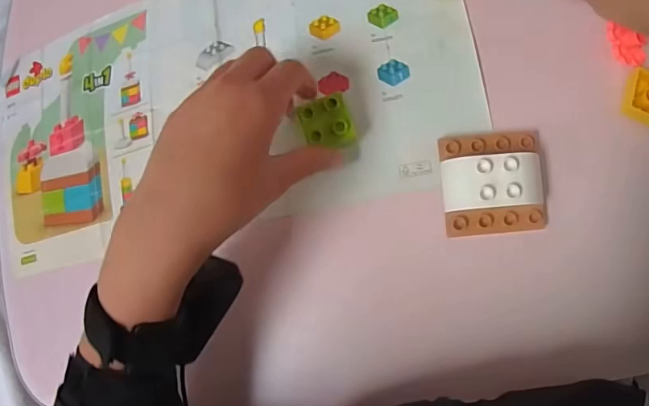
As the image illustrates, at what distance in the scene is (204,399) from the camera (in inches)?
13.47

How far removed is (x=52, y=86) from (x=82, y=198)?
10.8 cm

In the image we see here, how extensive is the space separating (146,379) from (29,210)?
240mm

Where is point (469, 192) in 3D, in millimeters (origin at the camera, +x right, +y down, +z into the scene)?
(85, -7, 285)

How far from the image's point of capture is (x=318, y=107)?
0.31 meters

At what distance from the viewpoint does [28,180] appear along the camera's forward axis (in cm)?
38.4

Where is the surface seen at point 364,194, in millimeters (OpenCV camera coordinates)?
(26, -6, 325)

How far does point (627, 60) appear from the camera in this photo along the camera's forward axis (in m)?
0.28

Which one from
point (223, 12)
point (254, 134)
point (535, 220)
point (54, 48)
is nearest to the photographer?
point (254, 134)

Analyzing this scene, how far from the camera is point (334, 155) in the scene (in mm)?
307

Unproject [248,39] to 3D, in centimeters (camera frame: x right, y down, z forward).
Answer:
(-5.8, -11.8, 34.5)

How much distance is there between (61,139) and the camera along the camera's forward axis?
376mm

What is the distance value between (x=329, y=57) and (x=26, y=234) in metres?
0.30

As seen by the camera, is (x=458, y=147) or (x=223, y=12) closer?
(x=458, y=147)

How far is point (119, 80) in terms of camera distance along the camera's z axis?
36.6cm

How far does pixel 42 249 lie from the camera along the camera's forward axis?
14.74 inches

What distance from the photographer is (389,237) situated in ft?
1.05

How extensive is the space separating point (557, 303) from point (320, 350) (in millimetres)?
162

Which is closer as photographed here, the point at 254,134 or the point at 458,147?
the point at 254,134

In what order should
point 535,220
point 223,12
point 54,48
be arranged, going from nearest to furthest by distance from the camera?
point 535,220
point 223,12
point 54,48

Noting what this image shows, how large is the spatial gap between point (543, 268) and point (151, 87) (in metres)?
0.31

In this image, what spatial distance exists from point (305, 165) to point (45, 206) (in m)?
0.25
